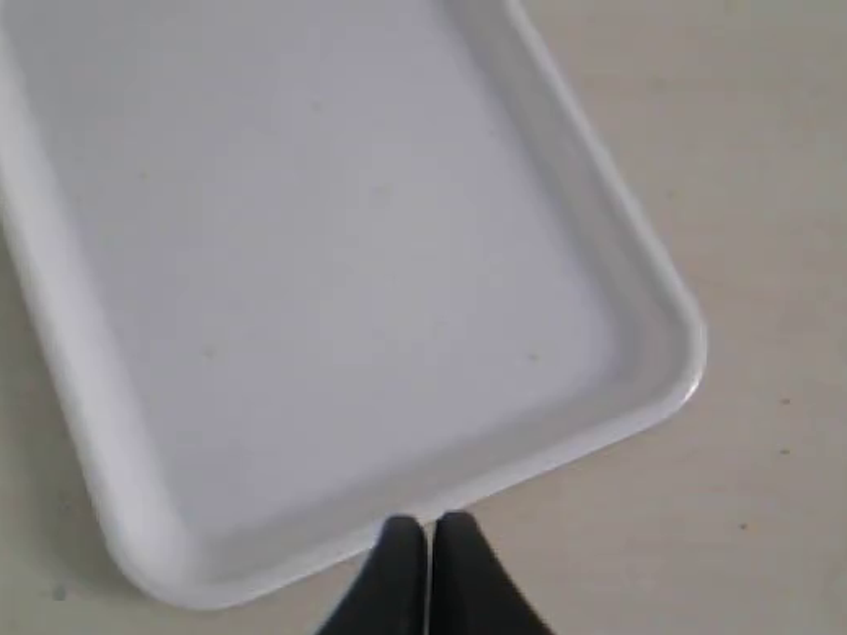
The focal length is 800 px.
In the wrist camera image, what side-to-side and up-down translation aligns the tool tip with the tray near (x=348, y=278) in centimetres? 2.7 left, 0.1 up
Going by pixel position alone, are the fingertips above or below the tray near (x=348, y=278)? below
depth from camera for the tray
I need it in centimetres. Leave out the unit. 27.5
